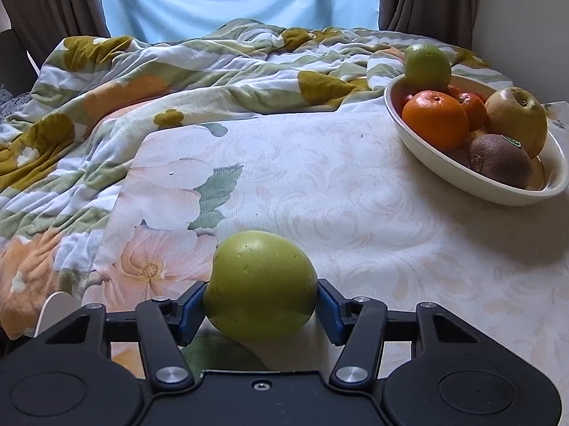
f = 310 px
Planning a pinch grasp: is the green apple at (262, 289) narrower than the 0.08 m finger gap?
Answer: Yes
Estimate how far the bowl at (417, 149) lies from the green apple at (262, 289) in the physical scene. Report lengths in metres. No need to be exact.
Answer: About 0.17 m.
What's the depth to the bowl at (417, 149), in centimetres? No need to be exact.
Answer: 20 cm.
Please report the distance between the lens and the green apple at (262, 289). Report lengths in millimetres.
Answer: About 117 mm.
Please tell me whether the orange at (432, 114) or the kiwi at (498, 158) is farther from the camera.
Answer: That would be the orange.
